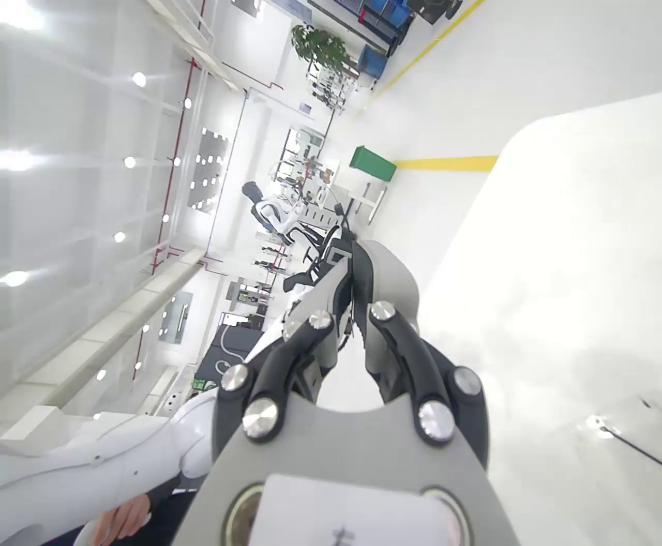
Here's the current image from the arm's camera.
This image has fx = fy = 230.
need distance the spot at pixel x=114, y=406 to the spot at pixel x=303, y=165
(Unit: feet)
24.9 ft
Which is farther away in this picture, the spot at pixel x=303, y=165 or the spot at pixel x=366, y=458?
the spot at pixel x=303, y=165
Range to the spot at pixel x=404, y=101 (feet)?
10.0 ft
